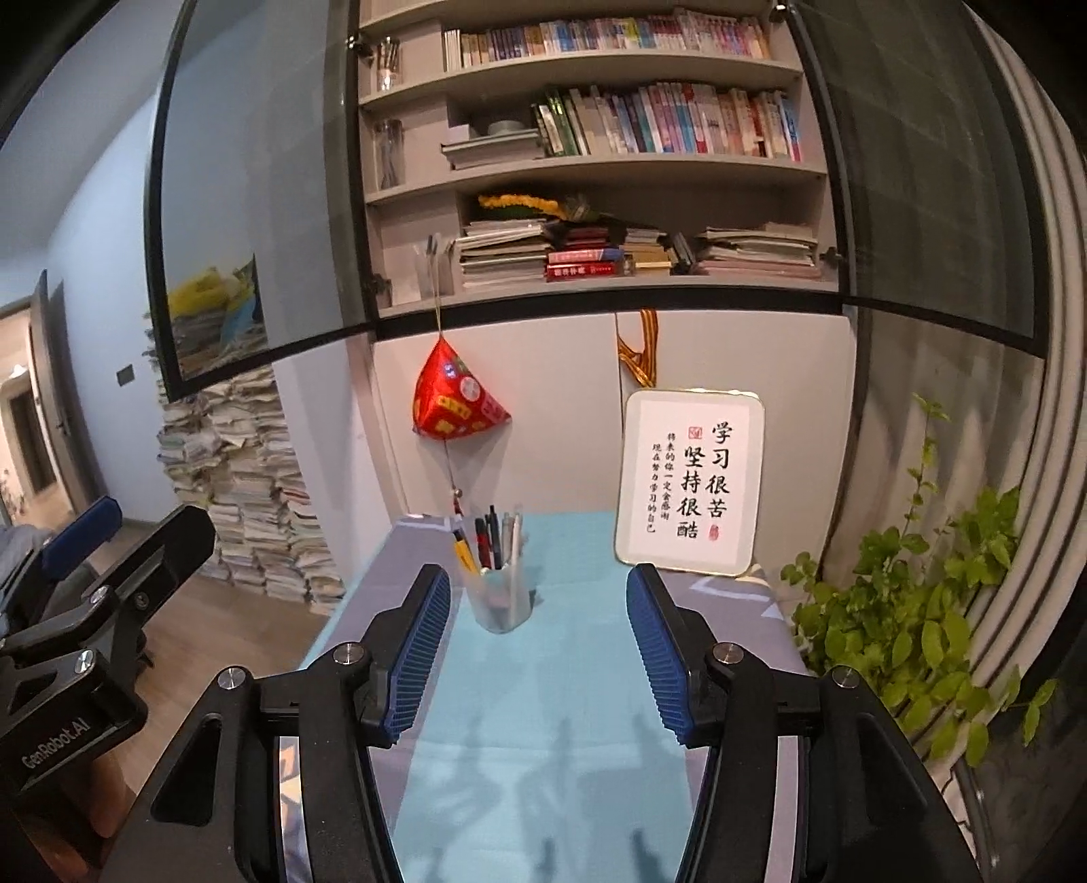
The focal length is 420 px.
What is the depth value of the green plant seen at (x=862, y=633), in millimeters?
482

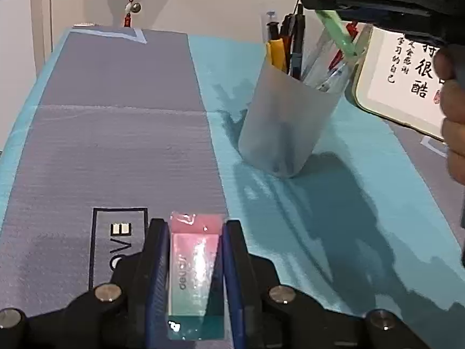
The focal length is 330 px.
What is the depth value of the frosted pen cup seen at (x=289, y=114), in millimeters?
246

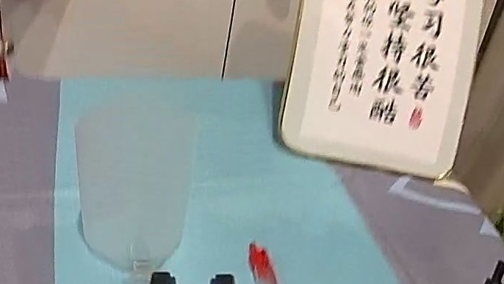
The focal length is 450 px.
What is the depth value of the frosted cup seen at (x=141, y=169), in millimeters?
251

